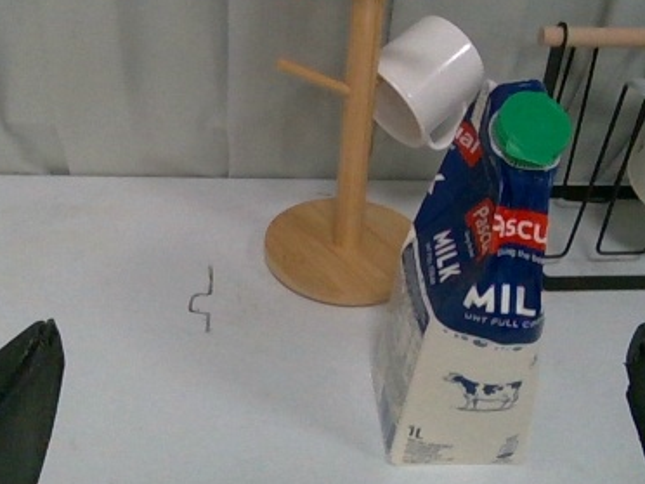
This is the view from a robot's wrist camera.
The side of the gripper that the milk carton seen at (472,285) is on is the right.
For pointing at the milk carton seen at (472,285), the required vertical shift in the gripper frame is down.
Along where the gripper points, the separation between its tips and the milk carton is 6.2 inches.
